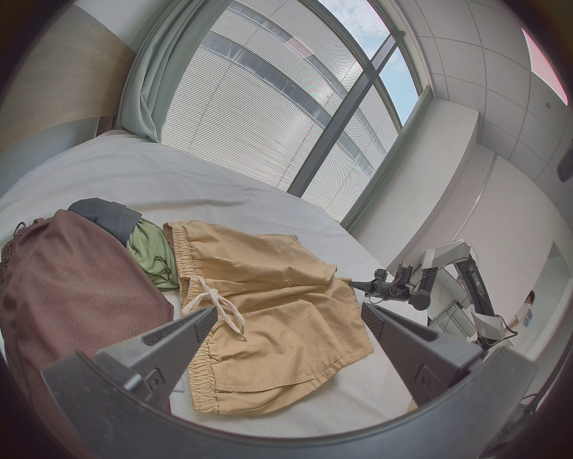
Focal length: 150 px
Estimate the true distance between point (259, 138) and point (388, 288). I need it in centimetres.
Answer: 127.3 cm
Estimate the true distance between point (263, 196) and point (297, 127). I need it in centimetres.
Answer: 81.1 cm
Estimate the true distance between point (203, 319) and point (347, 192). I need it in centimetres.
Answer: 208.4 cm
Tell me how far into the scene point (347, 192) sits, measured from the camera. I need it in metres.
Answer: 1.901 m
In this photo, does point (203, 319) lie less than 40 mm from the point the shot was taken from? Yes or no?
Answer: no
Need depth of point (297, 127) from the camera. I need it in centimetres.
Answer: 121.1 cm
